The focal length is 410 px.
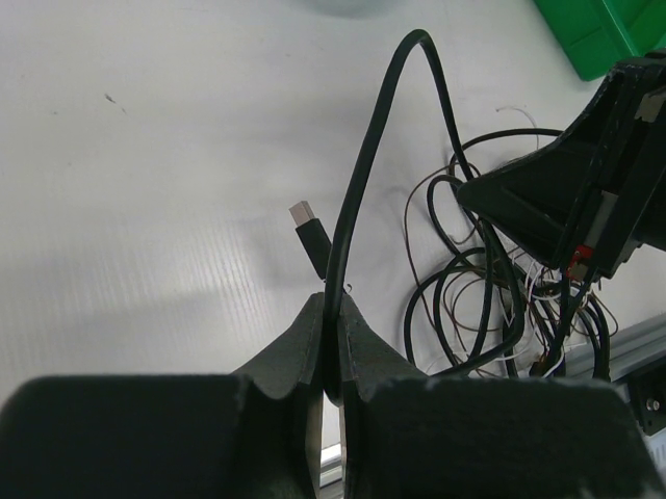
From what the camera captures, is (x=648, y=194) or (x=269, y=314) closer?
(x=648, y=194)

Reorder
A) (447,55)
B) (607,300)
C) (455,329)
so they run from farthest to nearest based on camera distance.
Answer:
1. (607,300)
2. (447,55)
3. (455,329)

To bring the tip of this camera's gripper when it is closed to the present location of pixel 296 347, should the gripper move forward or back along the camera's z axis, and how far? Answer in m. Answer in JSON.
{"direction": "back", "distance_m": 0.056}

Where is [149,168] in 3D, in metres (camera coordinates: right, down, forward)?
(-0.116, -0.060, 0.276)

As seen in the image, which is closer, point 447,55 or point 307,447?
point 307,447

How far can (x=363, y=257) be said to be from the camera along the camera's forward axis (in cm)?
33.0

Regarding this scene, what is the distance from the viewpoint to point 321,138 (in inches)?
12.77

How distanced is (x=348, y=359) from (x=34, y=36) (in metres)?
0.298

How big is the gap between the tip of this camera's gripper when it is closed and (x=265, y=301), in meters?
0.155

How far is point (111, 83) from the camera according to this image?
10.67 inches

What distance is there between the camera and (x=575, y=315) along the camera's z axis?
16.29 inches

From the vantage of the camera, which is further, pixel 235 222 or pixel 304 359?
pixel 235 222

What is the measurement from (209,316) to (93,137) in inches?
5.47

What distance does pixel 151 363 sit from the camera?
268 millimetres

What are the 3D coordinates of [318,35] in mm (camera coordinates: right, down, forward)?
(-2, -183, 332)

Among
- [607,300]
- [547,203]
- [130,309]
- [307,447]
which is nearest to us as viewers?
[307,447]

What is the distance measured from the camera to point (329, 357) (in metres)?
0.116

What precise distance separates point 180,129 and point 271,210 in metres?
0.084

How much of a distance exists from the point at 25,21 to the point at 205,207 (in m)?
0.154

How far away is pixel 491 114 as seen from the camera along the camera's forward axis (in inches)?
15.63

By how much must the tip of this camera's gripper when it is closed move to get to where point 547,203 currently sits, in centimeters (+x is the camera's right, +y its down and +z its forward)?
(12.1, -4.6, 6.2)

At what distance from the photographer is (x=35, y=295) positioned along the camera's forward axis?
247mm

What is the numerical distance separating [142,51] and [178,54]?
0.077 feet

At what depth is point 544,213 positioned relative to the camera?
0.214m

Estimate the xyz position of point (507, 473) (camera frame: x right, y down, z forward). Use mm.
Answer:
(13, 15, 29)

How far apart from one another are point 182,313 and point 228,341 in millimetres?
37

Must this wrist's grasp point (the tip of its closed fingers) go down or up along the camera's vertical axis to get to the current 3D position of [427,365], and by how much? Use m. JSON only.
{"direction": "down", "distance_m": 0.074}
